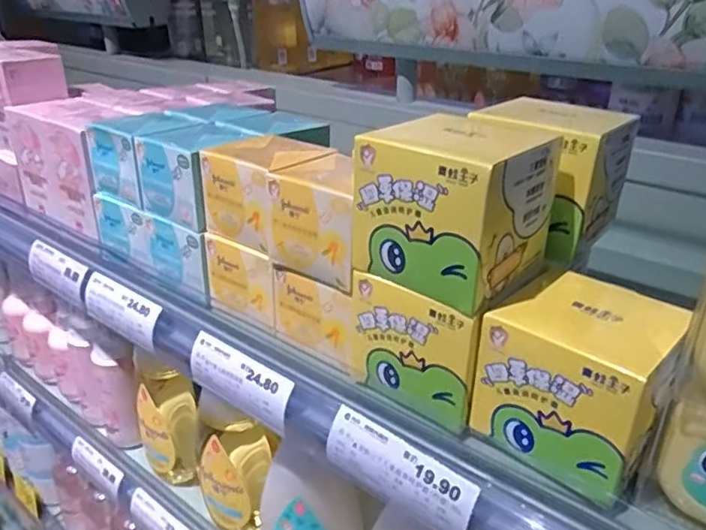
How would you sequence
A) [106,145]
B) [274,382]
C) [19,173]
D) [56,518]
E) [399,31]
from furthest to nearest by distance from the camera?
[56,518], [399,31], [19,173], [106,145], [274,382]

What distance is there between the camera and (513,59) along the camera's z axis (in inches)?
24.83

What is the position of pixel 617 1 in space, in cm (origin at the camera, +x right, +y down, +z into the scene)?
(23.9, -23.7, 53.2)

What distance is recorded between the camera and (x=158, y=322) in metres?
0.435

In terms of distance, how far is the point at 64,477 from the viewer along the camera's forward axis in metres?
0.831

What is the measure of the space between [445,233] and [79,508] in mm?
766

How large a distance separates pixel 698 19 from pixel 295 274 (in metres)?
0.413

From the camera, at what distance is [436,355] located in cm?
29.5

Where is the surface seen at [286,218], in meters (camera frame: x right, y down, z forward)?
(-0.038, -0.026, 0.333)

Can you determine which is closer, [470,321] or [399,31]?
[470,321]

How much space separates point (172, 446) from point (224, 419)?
0.124 meters

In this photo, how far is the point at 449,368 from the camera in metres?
0.293

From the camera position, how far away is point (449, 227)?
0.264 metres

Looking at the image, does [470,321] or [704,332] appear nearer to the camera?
[704,332]

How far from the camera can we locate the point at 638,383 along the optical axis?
23.4 cm

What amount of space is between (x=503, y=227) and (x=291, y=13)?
3.068 feet

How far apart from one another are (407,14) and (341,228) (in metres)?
0.454

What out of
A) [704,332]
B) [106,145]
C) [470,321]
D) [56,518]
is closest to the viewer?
[704,332]

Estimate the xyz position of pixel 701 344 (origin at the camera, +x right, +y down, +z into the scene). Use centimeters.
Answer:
(13.1, 3.0, 22.2)

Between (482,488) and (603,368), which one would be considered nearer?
(603,368)

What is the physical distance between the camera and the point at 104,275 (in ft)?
1.553

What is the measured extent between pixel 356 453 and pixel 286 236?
127 millimetres

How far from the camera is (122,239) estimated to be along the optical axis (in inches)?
17.75
